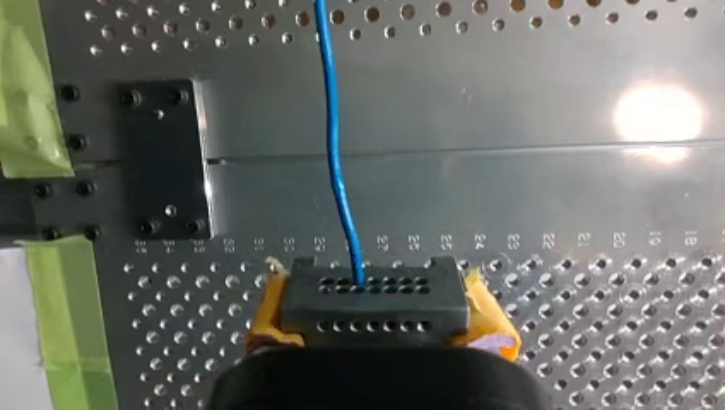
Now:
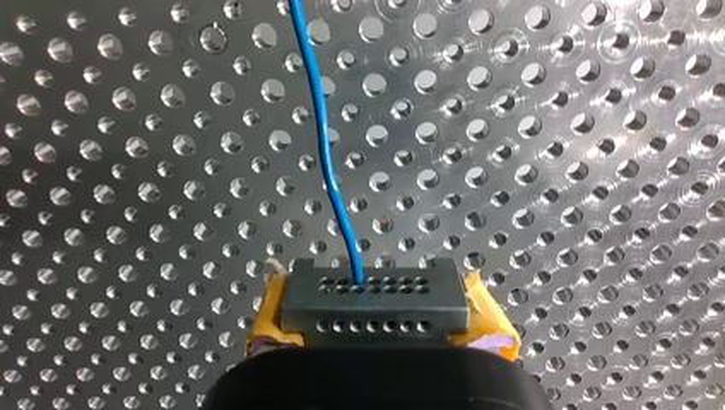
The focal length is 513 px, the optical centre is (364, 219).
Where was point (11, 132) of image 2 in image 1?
[247, 324]
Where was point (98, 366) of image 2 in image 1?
out of view
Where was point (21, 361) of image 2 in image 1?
out of view
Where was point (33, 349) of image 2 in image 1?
out of view
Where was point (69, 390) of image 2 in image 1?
out of view
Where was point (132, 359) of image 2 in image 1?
out of view
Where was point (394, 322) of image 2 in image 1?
on the gripper
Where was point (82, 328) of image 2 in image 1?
out of view
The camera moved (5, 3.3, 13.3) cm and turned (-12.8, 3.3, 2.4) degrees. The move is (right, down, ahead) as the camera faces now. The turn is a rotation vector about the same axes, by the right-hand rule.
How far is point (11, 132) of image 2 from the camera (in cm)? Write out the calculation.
In image 1: (247, 324)
Lens distortion: small
With the camera's turn undone = (247, 324) rotated by (12.8, -3.3, -2.4) degrees = (220, 214)
Parallax in x = 220 - 11 = 209 px
Pixels from centre = 220 - 364 = -144 px
Depth = (focal length * move right - pixels from centre * move ahead) / parallax = (513 * 5 - (-144) * 13.3) / 209 = (2565 - (-1915.2)) / 209 = 4480.2 / 209 = 21.4 cm
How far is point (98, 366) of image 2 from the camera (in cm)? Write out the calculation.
In image 1: out of view, so can't triangulate
Depth: about 26.8 cm
